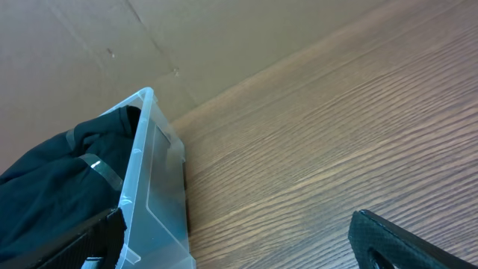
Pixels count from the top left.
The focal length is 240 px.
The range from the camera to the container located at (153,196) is twenty-six centimetres.
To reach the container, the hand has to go left.
